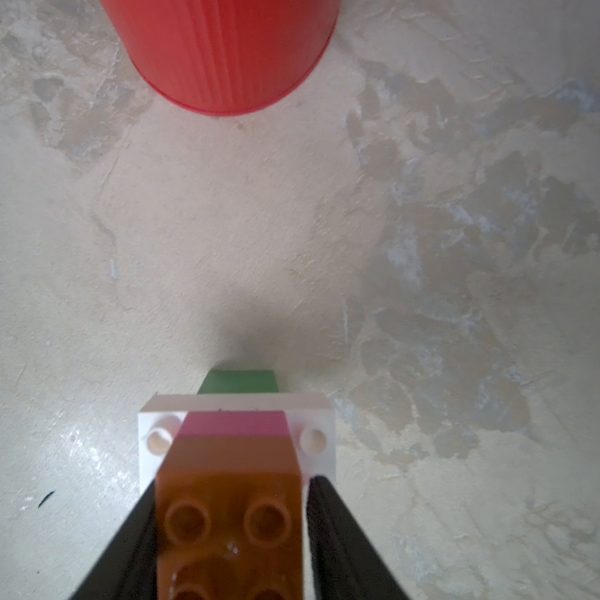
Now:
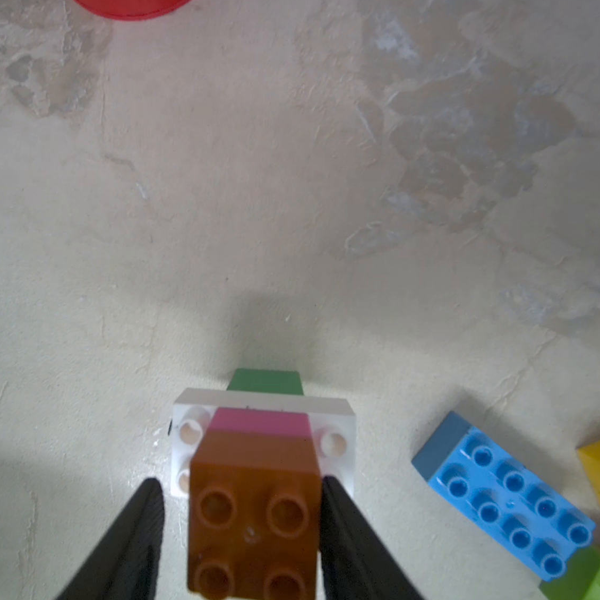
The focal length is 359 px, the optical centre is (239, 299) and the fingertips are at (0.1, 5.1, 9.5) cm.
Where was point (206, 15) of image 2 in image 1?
[245, 138]
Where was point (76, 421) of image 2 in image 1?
out of view
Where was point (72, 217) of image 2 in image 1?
[36, 257]
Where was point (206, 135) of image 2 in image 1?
[195, 250]
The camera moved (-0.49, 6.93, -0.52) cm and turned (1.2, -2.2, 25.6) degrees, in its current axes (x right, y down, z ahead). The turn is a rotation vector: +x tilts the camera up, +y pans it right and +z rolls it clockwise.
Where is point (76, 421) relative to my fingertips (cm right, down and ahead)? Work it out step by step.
Same point in image 1: out of view, so can't triangulate
Depth by eye ≈ 19.3 cm
Right of the camera ≈ -8.8 cm
Down from the camera ≈ 6.2 cm
From the fingertips = (right, down, depth) − fingertips = (-8.8, 6.2, 19.3) − (0.1, 5.1, 9.5) = (-8.9, 1.1, 9.8) cm
Is that point where the fingertips would close? no
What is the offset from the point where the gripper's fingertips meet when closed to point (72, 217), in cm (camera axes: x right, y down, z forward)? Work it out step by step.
Same point in image 1: (36, 257)
Lens distortion: small
With the camera's turn undone = (36, 257) rotated by (-1.2, 2.2, -25.6) degrees = (57, 352)
Disparity in y = 352 − 217 = 135 px
Pixels from centre = 352 − 299 = 53 px
Depth = (focal length × move down − pixels from centre × move ahead) ÷ disparity = (359 × 6.93 − 53 × (-0.52)) ÷ 135 = (2487.87 − (-27.56)) ÷ 135 = 2515.43 ÷ 135 = 18.6 cm
Right of the camera ≈ -8.7 cm
Down from the camera ≈ -4.0 cm
From the fingertips = (right, down, depth) − fingertips = (-8.7, -4.0, 18.6) − (0.1, 5.1, 9.5) = (-8.8, -9.1, 9.1) cm
Is that point where the fingertips would close? no
